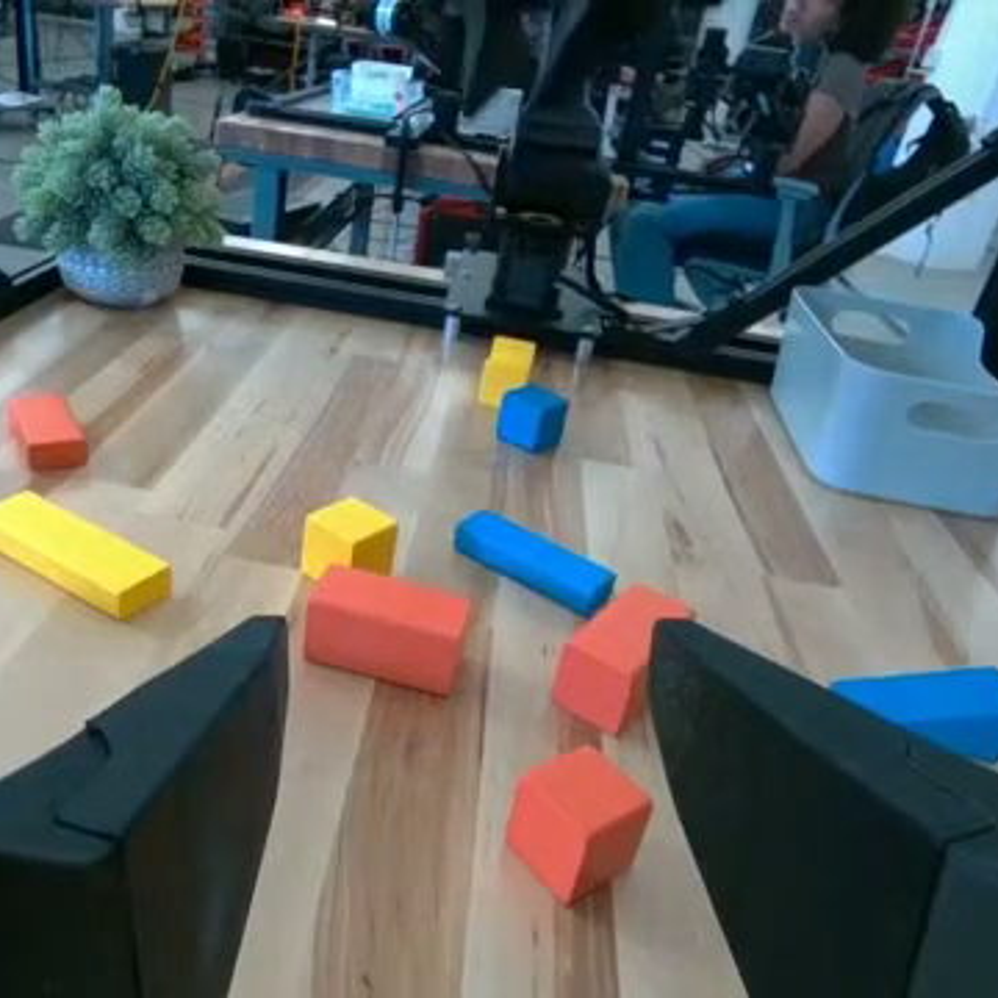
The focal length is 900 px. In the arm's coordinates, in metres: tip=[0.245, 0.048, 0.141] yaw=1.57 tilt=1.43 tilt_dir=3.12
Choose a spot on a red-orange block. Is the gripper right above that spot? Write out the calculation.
Red-orange block: pixel (578, 819)
Going straight down, the gripper lands: below the picture
Error right in the picture: about 0.058 m
Error up in the picture: about 0.104 m
Picture right, in the arm's axes = (cos(yaw), sin(yaw)) = (cos(1.57), sin(1.57)) = (0.001, 1.000)
Picture up, in the arm's axes = (-sin(yaw), cos(yaw)) = (-1.000, 0.001)
Move = error right * picture right + error up * picture up = 0.058 * (0.001, 1.000) + 0.104 * (-1.000, 0.001) = (-0.104, 0.058) m
Target = tip + move = (0.245, 0.048) + (-0.104, 0.058) = (0.141, 0.106) m
Distance to move = sqrt((-0.104)^2 + 0.058^2) = 0.119 m
Lined up (within 0.02 m)? 0.119 >= 0.02, so no
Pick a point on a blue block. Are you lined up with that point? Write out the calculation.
Blue block: pixel (492, 541)
Going straight down, the gripper lands: below the picture
Error right in the picture: about 0.050 m
Error up in the picture: about 0.286 m
Picture right, in the arm's axes = (cos(yaw), sin(yaw)) = (cos(1.57), sin(1.57)) = (0.001, 1.000)
Picture up, in the arm's axes = (-sin(yaw), cos(yaw)) = (-1.000, 0.001)
Move = error right * picture right + error up * picture up = 0.050 * (0.001, 1.000) + 0.286 * (-1.000, 0.001) = (-0.286, 0.050) m
Target = tip + move = (0.245, 0.048) + (-0.286, 0.050) = (-0.041, 0.098) m
Distance to move = sqrt((-0.286)^2 + 0.050^2) = 0.290 m
Lined up (within 0.02 m)? 0.290 >= 0.02, so no
